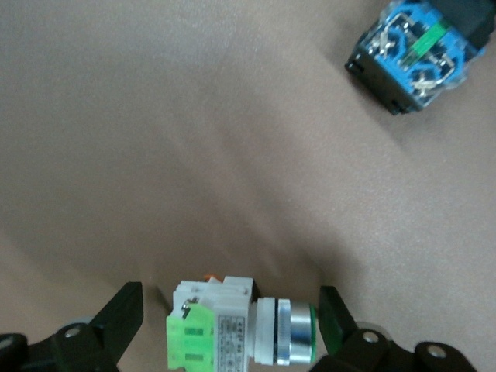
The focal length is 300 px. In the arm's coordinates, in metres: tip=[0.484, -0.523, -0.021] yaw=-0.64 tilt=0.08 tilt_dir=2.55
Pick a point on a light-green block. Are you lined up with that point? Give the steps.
Light-green block: at (191, 339)
Spot straight below the gripper: (231, 302)
Gap right in the image ≈ -0.010 m
Gap up in the image ≈ 0.005 m (as if seen from straight overhead; perspective puts the point's pixel below the landing spot)
Image right, in the arm's axes = (cos(yaw), sin(yaw)) = (cos(-0.64), sin(-0.64)) = (0.802, -0.597)
Image up, in the arm's axes = (-sin(yaw), cos(yaw)) = (0.597, 0.802)
Move = gap right · image right + gap up · image up = -0.010 · (0.802, -0.597) + 0.005 · (0.597, 0.802) = (-0.005, 0.010) m
Goal = tip + move = (0.484, -0.523) + (-0.005, 0.010) = (0.479, -0.513) m
Distance to move = √((-0.005)² + 0.010²) = 0.011 m
Lined up (within 0.02 m)? 0.011 < 0.02, so yes
